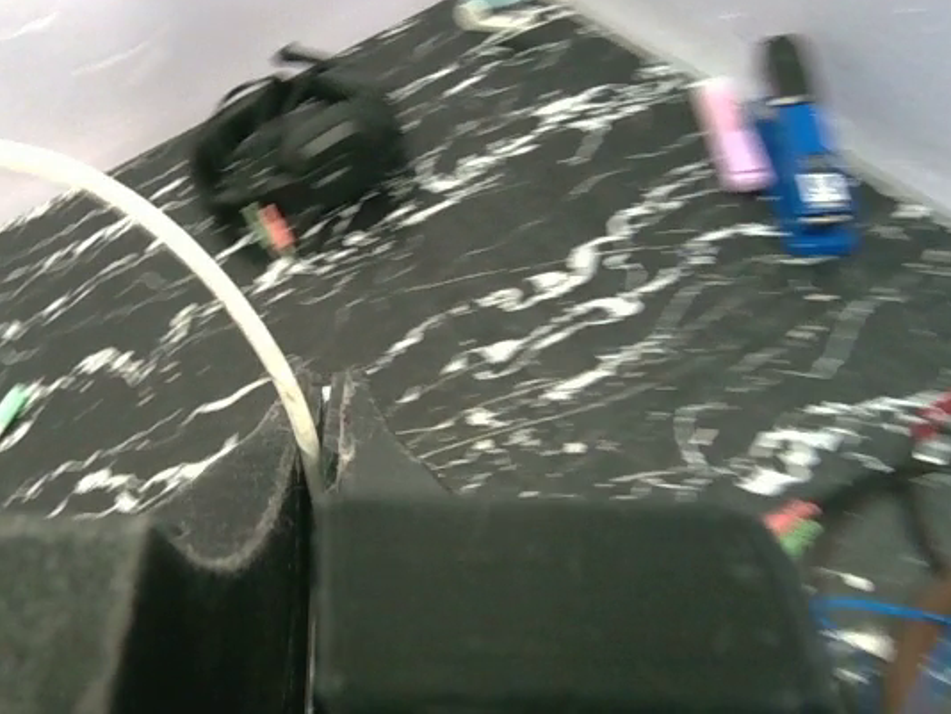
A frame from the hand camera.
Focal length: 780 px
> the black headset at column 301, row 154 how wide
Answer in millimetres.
I'd put it at 173 millimetres.
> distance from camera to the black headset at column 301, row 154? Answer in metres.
Somewhere near 0.566 metres.
